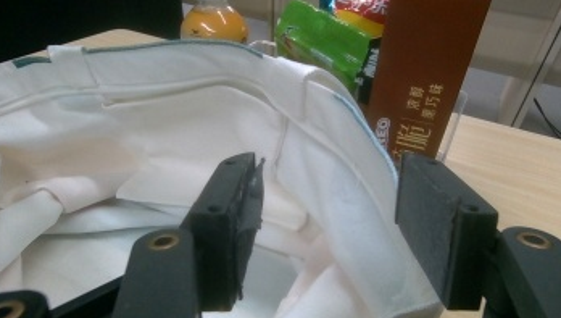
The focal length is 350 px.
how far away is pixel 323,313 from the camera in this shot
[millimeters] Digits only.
156
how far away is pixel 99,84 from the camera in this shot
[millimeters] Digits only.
249
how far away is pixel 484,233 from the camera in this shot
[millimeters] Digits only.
69
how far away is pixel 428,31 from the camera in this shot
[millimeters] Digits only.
197
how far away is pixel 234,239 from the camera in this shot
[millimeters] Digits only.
74
